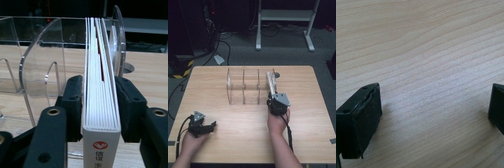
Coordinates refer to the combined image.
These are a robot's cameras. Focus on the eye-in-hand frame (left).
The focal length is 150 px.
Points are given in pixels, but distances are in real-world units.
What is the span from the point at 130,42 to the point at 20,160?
2005mm

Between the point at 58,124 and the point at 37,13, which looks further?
the point at 37,13

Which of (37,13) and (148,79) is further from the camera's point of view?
(37,13)

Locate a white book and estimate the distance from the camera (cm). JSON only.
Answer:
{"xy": [101, 105], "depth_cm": 8.1}

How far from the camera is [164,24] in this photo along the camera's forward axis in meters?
1.611

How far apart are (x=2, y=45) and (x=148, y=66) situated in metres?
0.300

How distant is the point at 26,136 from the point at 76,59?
0.327m

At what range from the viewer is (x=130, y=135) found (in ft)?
0.260

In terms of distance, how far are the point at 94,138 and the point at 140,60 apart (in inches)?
13.45

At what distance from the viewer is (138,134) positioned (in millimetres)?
78

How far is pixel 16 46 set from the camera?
0.248m

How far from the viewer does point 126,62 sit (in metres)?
0.371

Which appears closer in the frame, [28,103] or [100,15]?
[28,103]

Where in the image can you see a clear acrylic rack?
[6, 70]

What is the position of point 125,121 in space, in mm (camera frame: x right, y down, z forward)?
(22, 19, 79)

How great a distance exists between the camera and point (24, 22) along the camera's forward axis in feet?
0.769

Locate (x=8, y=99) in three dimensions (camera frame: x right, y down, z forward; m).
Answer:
(-0.135, 0.027, 0.270)

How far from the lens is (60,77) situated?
9.78 inches

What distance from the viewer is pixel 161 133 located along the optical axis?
0.189ft
